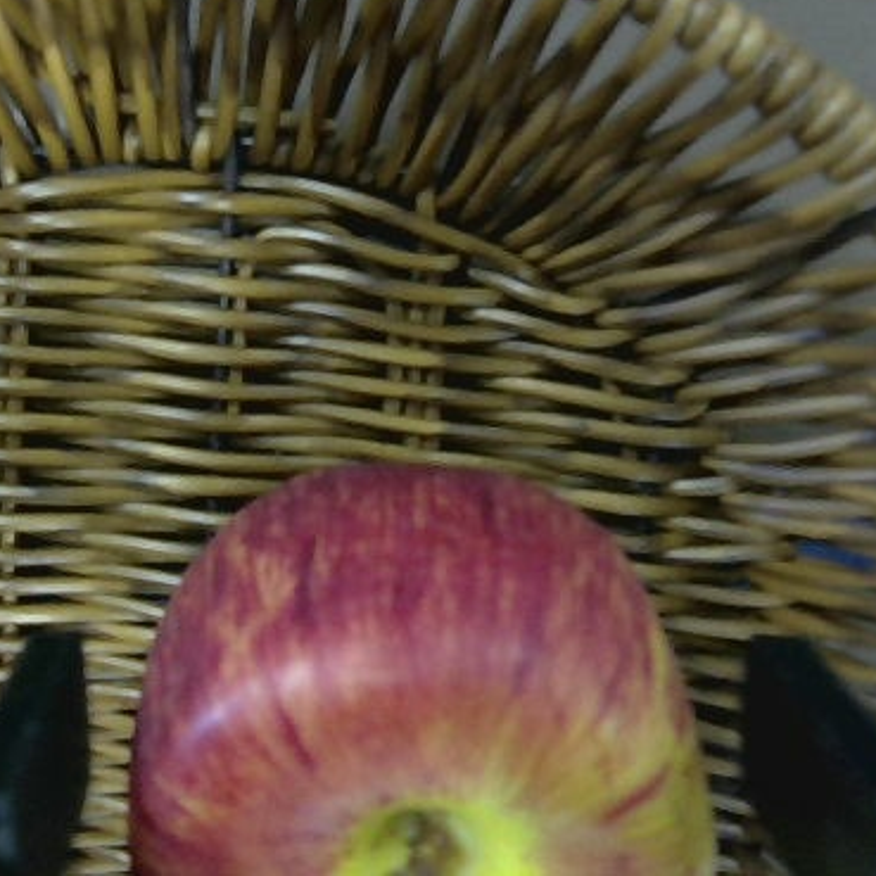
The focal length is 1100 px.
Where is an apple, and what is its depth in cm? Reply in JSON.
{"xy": [414, 675], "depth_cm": 10.5}
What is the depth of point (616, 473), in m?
0.166
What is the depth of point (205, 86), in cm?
15.5
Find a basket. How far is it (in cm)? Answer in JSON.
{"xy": [13, 210], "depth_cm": 16.1}
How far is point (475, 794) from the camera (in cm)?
10.7
